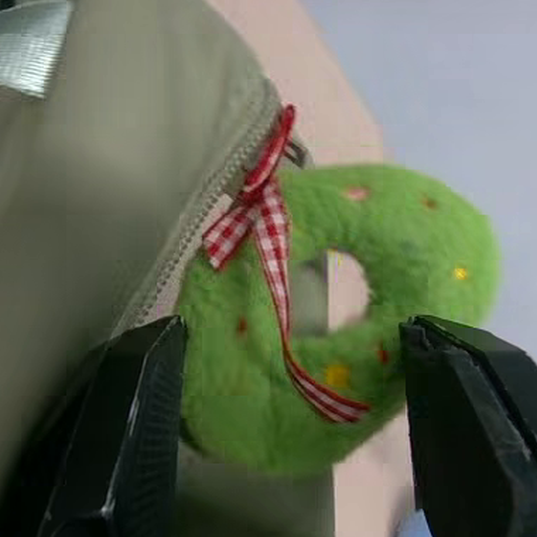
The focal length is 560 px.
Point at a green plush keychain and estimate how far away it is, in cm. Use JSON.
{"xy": [280, 402], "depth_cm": 10.6}
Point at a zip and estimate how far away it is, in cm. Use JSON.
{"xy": [264, 106], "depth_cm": 11.5}
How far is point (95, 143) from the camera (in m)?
0.083
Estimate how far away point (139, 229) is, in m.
0.092
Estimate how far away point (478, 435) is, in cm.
6.6
